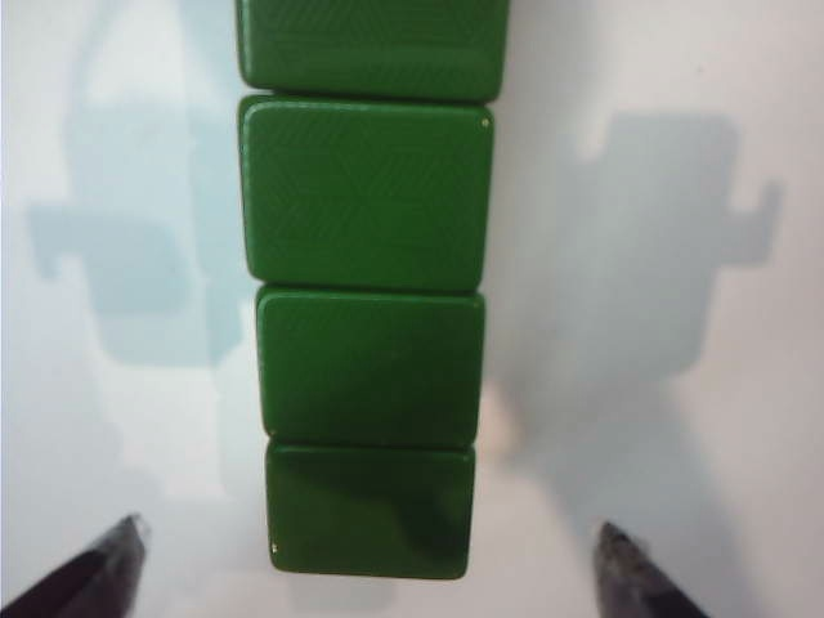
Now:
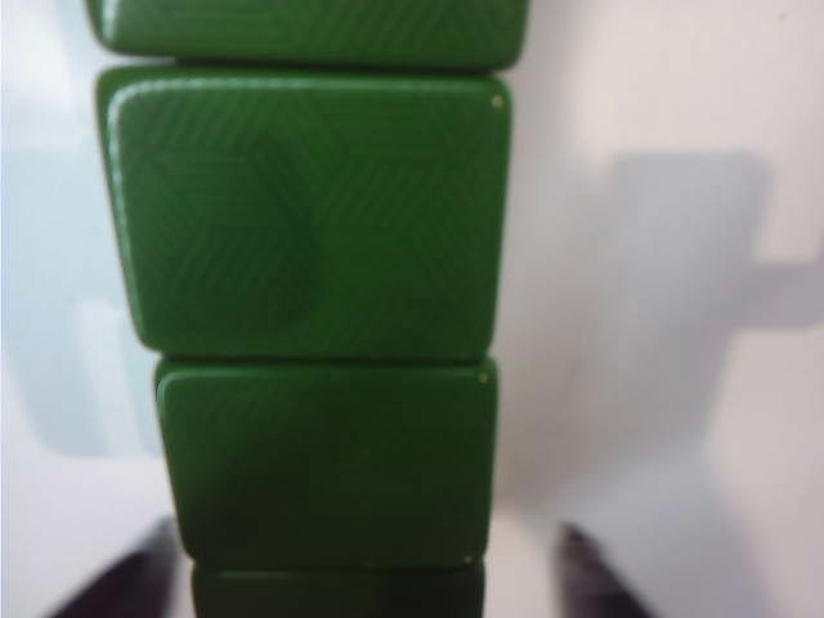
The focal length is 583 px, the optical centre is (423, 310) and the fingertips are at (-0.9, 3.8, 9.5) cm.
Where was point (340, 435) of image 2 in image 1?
[378, 343]
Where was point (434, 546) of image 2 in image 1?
[439, 431]
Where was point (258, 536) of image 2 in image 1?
[317, 418]
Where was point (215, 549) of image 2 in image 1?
[286, 427]
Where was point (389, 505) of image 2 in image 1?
[409, 397]
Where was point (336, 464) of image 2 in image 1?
[374, 364]
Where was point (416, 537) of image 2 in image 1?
[427, 423]
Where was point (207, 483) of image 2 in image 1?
[286, 375]
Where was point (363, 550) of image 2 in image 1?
[390, 432]
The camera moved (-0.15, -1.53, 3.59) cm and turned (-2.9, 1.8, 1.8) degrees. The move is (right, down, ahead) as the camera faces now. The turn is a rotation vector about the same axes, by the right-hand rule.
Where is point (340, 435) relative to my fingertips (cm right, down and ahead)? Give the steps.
Same point in image 1: (378, 343)
Lens distortion: small
With the camera's turn undone = (378, 343) rotated by (2.9, -1.8, -1.8) degrees = (360, 315)
Disparity in y = 315 − 435 = -120 px
Pixels from centre = 315 − 310 = 5 px
Depth = (focal length × move down − pixels from centre × move ahead) / disparity = (583 × (-1.53) − 5 × 3.59) / (-120) = (-891.99 − 17.95) / (-120) = -909.94 / (-120) = 7.6 cm
Right of the camera = (x − centre x) × depth / focal length = (340 − 423) × 7.6 / 583 = -1.1 cm
Down from the camera = (y − centre y) × depth / focal length = (435 − 310) × 7.6 / 583 = 1.6 cm
Offset = (right, down, depth) − fingertips = (-1.1, 1.6, 7.6) − (-0.9, 3.8, 9.5) = (-0.2, -2.2, -1.9) cm
Between the fingers? no
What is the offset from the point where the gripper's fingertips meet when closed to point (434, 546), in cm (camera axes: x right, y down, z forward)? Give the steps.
Same point in image 1: (439, 431)
Lens distortion: small
With the camera's turn undone = (439, 431) rotated by (2.9, -1.8, -1.8) degrees = (424, 400)
Disparity in y = 400 − 546 = -146 px
Pixels from centre = 400 − 310 = 90 px
Depth = (focal length × move down − pixels from centre × move ahead) / disparity = (583 × (-1.53) − 90 × 3.59) / (-146) = (-891.99 − 323.1) / (-146) = -1215.09 / (-146) = 8.3 cm
Right of the camera = (x − centre x) × depth / focal length = (434 − 423) × 8.3 / 583 = 0.2 cm
Down from the camera = (y − centre y) × depth / focal length = (546 − 310) × 8.3 / 583 = 3.4 cm
Offset = (right, down, depth) − fingertips = (0.2, 3.4, 8.3) − (-0.9, 3.8, 9.5) = (1.1, -0.4, -1.2) cm
Between the fingers? yes
